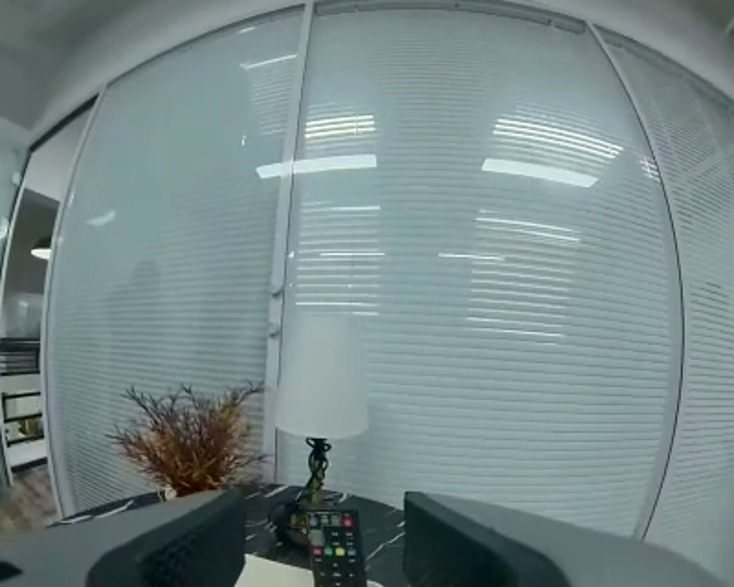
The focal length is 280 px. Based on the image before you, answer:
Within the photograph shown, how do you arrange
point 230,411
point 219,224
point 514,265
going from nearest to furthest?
point 230,411 < point 514,265 < point 219,224

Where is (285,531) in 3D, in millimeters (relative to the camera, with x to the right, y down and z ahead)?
(-118, 372, 322)

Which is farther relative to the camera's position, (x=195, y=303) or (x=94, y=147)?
(x=94, y=147)

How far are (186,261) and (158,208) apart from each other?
0.238 m

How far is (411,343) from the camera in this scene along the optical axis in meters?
0.590

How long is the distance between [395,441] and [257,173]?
2.489 feet

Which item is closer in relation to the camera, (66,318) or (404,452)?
(404,452)

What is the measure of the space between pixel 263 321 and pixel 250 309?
0.048m

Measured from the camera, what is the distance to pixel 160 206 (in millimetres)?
726

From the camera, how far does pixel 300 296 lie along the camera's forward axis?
63.1 centimetres

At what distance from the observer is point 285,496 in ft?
1.554

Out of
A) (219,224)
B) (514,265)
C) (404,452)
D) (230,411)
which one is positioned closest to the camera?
(230,411)

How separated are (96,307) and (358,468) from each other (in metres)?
0.977

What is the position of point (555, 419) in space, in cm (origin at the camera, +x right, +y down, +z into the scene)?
(43.0, 25.3, 53.4)

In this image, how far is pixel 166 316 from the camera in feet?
2.124

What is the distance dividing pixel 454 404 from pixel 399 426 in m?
0.127

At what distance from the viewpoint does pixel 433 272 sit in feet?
2.038

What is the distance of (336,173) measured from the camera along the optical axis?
2.276ft

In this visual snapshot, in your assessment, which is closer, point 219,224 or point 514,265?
point 514,265

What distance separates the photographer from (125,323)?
65.3cm

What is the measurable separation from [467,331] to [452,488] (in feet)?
1.144

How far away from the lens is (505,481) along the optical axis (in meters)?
0.510

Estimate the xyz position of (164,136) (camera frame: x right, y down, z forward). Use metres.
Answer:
(-0.664, -0.591, 0.790)
